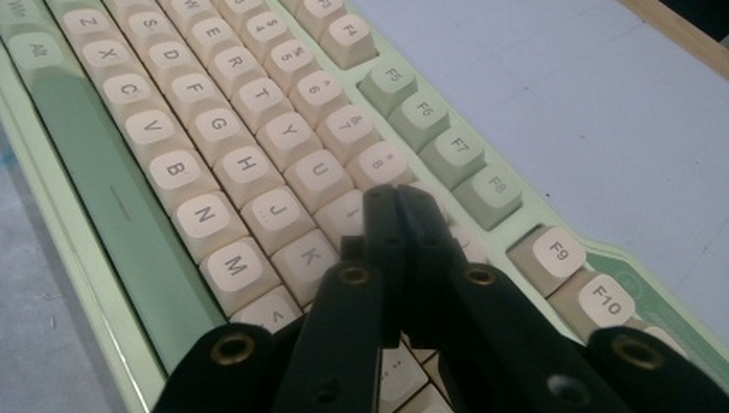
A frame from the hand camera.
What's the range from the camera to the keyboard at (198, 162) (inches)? 4.7 in.
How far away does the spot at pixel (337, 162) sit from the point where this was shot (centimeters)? 12.6 cm.
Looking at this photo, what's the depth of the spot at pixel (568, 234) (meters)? 0.119 m.
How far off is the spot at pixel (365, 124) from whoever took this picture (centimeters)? 13.2 cm.
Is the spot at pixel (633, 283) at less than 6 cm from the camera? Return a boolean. False
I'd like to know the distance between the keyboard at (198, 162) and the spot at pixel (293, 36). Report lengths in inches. 2.6 in.
